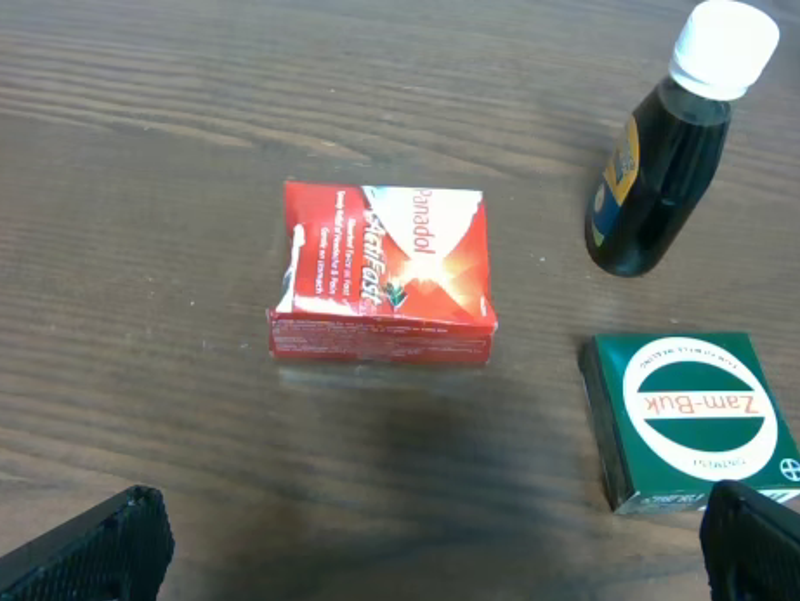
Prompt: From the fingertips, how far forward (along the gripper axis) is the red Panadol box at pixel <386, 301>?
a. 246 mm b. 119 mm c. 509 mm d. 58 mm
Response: b

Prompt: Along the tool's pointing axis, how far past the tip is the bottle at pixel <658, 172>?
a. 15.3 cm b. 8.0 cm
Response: a

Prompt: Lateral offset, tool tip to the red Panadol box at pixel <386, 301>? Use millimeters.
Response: Left: 13 mm

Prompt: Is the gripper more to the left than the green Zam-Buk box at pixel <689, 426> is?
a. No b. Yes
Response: b

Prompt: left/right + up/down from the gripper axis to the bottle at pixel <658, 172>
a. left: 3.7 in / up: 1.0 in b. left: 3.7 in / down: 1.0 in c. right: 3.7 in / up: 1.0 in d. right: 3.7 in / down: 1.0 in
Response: c

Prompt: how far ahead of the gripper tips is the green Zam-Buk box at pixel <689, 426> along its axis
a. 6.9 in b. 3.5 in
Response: b

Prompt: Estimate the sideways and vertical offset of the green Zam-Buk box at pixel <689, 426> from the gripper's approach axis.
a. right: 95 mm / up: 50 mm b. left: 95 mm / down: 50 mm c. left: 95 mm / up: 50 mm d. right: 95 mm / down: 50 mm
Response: d

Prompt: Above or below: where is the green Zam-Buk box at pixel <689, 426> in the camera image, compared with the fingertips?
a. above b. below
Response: a

